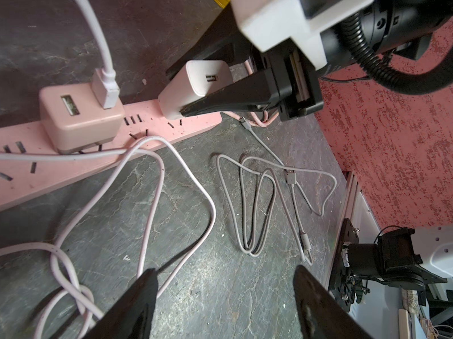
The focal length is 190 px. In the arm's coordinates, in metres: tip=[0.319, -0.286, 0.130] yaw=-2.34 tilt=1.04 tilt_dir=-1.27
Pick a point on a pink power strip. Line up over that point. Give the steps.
Pink power strip: at (1, 186)
Where the gripper would land: (145, 264)
Gap right in the picture ≈ -0.104 m
Gap up in the picture ≈ 0.046 m
Picture right, in the arm's axes = (cos(yaw), sin(yaw)) = (cos(-2.34), sin(-2.34)) = (-0.696, -0.718)
Picture up, in the arm's axes = (-sin(yaw), cos(yaw)) = (0.718, -0.696)
Move = gap right · picture right + gap up · picture up = -0.104 · (-0.696, -0.718) + 0.046 · (0.718, -0.696) = (0.105, 0.043) m
Goal = tip + move = (0.319, -0.286) + (0.105, 0.043) = (0.424, -0.243) m
Distance to move = √(0.105² + 0.043²) = 0.113 m
Lined up to begin with (within 0.02 m)? 0.113 ≥ 0.02, so no
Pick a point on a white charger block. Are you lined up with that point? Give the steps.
White charger block: at (203, 76)
Where the gripper would land: (145, 264)
Gap right in the picture ≈ -0.010 m (measured parallel to the ground, though from here the point appears right of the landing spot)
Gap up in the picture ≈ 0.130 m
Picture right, in the arm's axes = (cos(yaw), sin(yaw)) = (cos(-2.34), sin(-2.34)) = (-0.696, -0.718)
Picture up, in the arm's axes = (-sin(yaw), cos(yaw)) = (0.718, -0.696)
Move = gap right · picture right + gap up · picture up = -0.010 · (-0.696, -0.718) + 0.130 · (0.718, -0.696) = (0.100, -0.083) m
Goal = tip + move = (0.319, -0.286) + (0.100, -0.083) = (0.419, -0.369) m
Distance to move = √(0.100² + (-0.083)²) = 0.130 m
Lined up (within 0.02 m)? 0.130 ≥ 0.02, so no
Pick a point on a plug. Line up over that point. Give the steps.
Plug: at (78, 124)
Where the gripper would land: (145, 264)
Gap right in the picture ≈ -0.075 m
Gap up in the picture ≈ 0.076 m
Picture right, in the arm's axes = (cos(yaw), sin(yaw)) = (cos(-2.34), sin(-2.34)) = (-0.696, -0.718)
Picture up, in the arm's axes = (-sin(yaw), cos(yaw)) = (0.718, -0.696)
Move = gap right · picture right + gap up · picture up = -0.075 · (-0.696, -0.718) + 0.076 · (0.718, -0.696) = (0.107, 0.001) m
Goal = tip + move = (0.319, -0.286) + (0.107, 0.001) = (0.426, -0.285) m
Distance to move = √(0.107² + 0.001²) = 0.107 m
Lined up to begin with (within 0.02 m)? 0.107 ≥ 0.02, so no
